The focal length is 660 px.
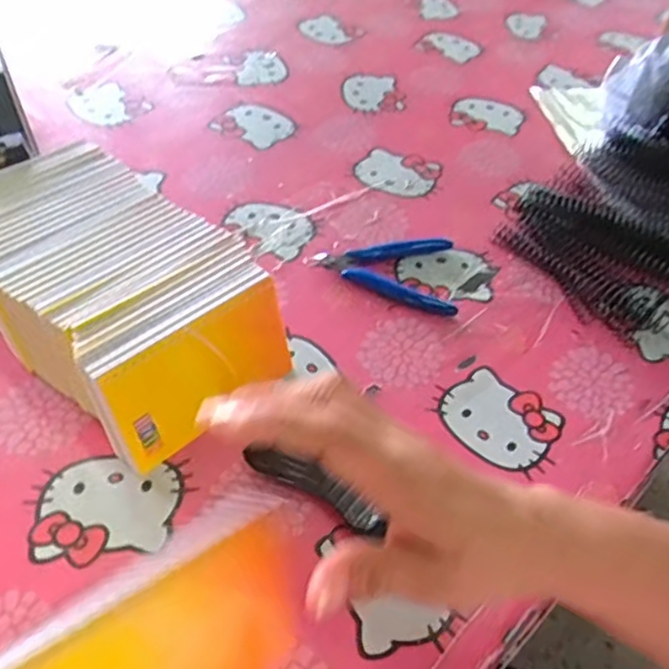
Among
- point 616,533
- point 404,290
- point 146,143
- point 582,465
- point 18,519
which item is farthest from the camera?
point 146,143

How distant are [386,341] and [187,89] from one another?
1.320 ft

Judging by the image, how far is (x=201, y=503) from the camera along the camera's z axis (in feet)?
1.346

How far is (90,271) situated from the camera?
0.434 metres

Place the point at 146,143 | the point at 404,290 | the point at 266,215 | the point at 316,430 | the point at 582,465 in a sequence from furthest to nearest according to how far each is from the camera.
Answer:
the point at 146,143 > the point at 266,215 > the point at 404,290 > the point at 582,465 > the point at 316,430

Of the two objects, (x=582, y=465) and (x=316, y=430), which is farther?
(x=582, y=465)

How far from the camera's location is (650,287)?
569mm

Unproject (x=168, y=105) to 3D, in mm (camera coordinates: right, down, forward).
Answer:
(-176, -243, 706)

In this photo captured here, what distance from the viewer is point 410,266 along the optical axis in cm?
56.4

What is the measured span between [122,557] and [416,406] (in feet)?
0.710

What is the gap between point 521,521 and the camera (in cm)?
26.3

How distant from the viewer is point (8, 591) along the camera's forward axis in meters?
0.366

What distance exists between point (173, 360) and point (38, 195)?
0.558ft

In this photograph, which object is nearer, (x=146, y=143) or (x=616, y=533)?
(x=616, y=533)

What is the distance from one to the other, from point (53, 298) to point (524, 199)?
0.426 metres

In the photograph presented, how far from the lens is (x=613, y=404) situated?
491mm

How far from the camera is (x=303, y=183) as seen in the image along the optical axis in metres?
0.630

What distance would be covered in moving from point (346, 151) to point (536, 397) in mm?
332

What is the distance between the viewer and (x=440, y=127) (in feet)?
2.349

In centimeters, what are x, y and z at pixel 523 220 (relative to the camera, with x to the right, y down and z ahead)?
(17.3, -10.4, 60.7)

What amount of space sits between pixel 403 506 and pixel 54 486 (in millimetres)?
260

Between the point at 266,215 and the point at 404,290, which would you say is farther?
the point at 266,215

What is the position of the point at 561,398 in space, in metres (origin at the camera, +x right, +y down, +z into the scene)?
(0.167, 0.048, 0.490)
